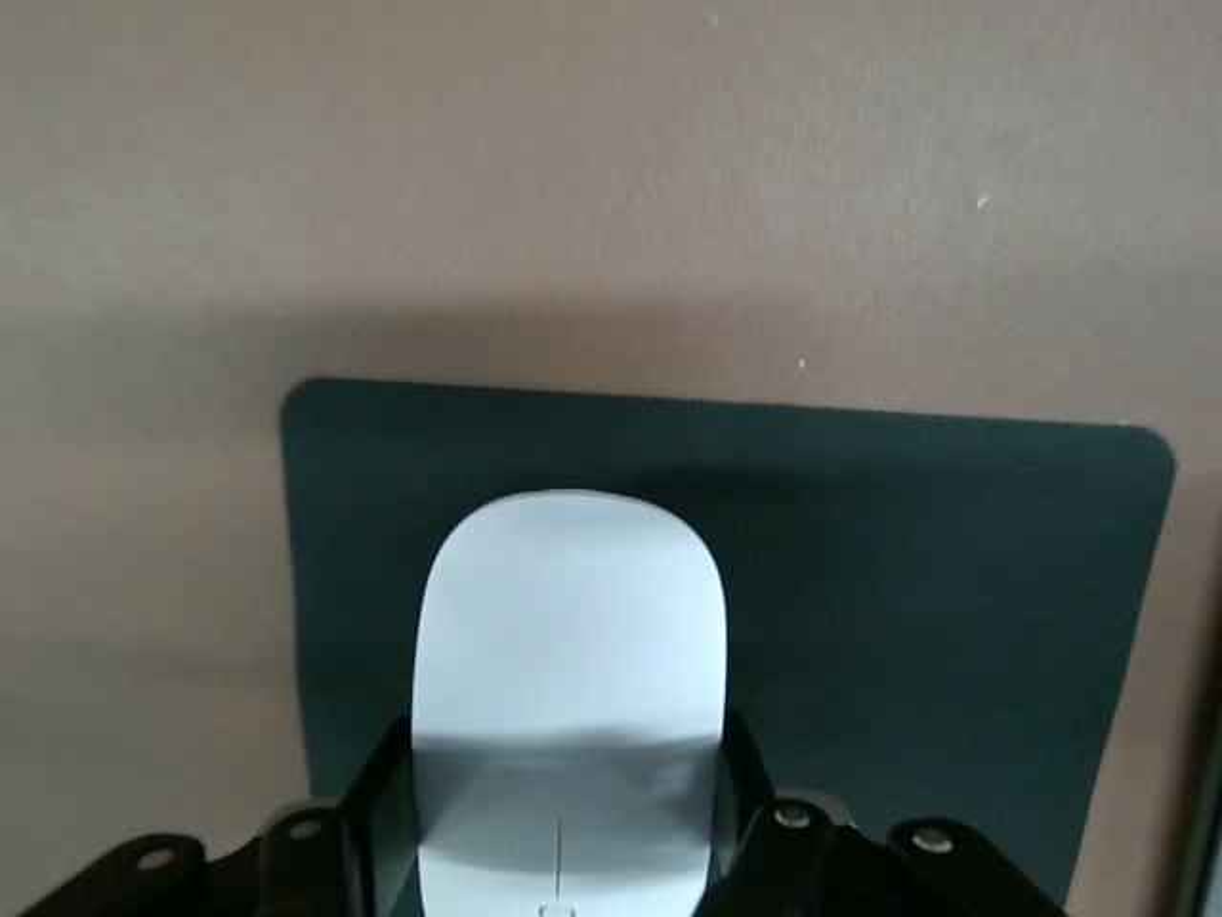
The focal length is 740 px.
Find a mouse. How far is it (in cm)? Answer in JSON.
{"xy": [569, 673], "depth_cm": 13.9}
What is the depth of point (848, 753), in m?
0.188
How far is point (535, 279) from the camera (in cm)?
16.4
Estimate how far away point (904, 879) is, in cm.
9.9
